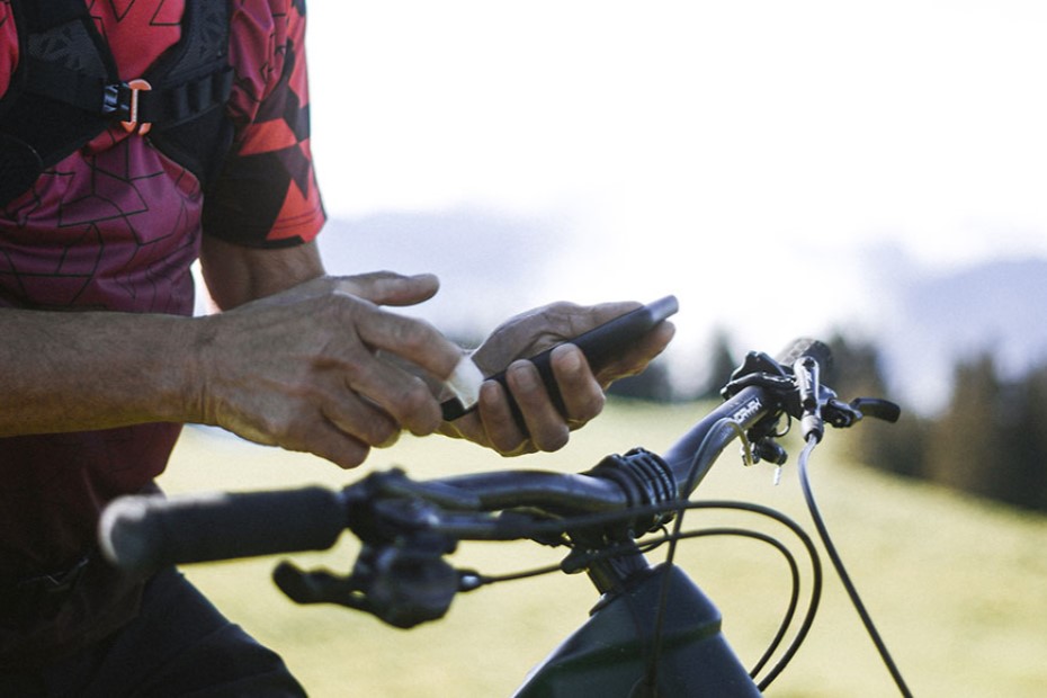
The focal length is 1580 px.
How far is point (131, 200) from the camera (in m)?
1.161
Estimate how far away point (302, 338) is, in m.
0.909
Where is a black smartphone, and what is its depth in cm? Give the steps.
Location: (590, 346)
Opposite edges: (444, 418), (678, 303)
Size in pixels = sqrt((678 - 444)^2 + (418 - 303)^2) = 261 px
Physical size: about 15.6 cm
Distance from the camera = focal length * physical size / size in pixels = 1580 * 15.6 / 261 = 94.4 cm
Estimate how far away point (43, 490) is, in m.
1.172
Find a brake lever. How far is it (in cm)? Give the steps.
Location: (383, 583)
Opposite edges: (277, 585), (473, 583)
Size in pixels = sqrt((473 - 277)^2 + (585 - 583)^2) = 196 px
Physical size: about 9.0 cm
Distance from the camera = focal length * physical size / size in pixels = 1580 * 9.0 / 196 = 72.6 cm
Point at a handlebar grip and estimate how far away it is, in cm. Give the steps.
Location: (217, 527)
Opposite edges: (98, 536), (346, 516)
Size in pixels = sqrt((346 - 98)^2 + (536 - 516)^2) = 249 px
Physical size: about 11.1 cm
Distance from the camera = focal length * physical size / size in pixels = 1580 * 11.1 / 249 = 70.4 cm
